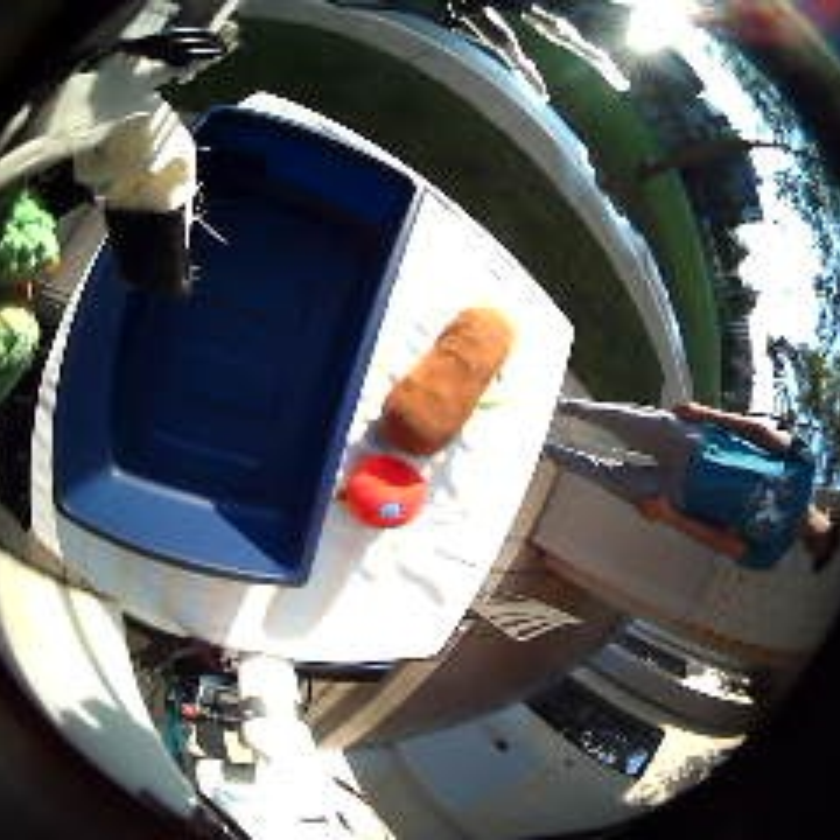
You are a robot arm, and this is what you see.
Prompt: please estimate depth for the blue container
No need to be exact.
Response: 0.23 m

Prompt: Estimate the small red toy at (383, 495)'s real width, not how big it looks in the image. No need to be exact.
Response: 0.08 m

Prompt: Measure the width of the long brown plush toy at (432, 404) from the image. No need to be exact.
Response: 0.07 m

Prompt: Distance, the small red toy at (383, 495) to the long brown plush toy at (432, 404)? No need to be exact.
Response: 0.10 m

